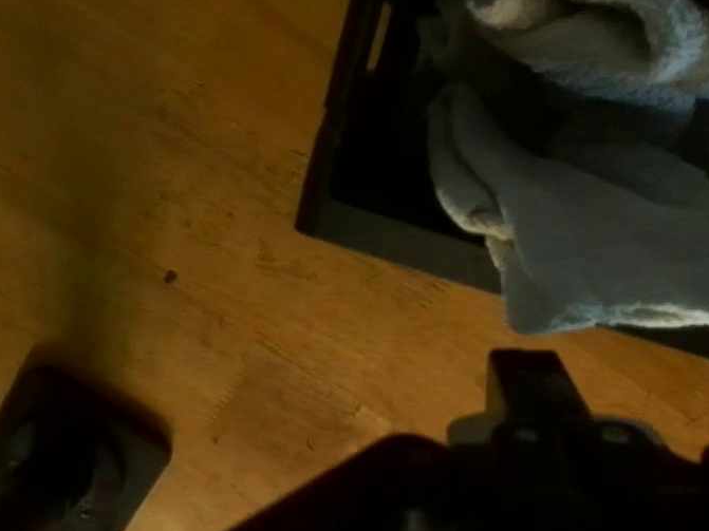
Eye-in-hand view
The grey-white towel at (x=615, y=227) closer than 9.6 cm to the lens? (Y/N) N
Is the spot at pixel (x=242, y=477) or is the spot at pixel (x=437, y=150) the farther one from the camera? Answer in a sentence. That's the spot at pixel (x=242, y=477).
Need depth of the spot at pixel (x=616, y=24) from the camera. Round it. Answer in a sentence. I'd say 17 cm.
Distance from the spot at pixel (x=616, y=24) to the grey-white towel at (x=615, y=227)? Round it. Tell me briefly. 4 cm
